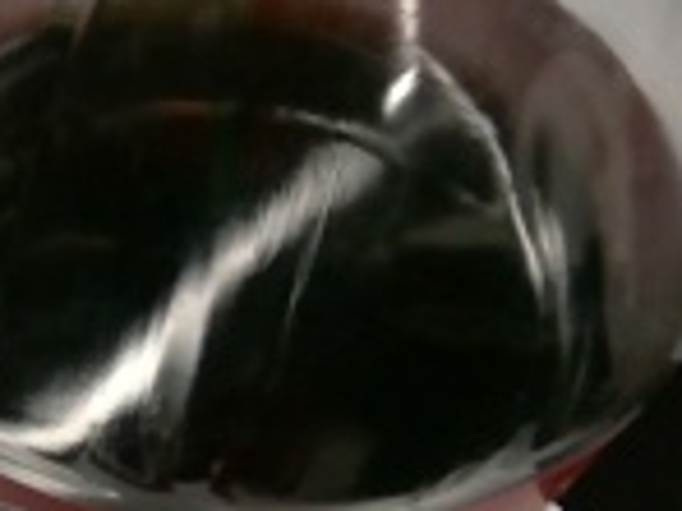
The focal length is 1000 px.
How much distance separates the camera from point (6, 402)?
6.4 centimetres

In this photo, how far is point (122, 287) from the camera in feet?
0.23

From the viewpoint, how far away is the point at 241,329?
6.9 centimetres

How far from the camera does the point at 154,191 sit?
0.07 m

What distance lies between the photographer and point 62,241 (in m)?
0.07

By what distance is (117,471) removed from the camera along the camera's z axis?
6.3 cm
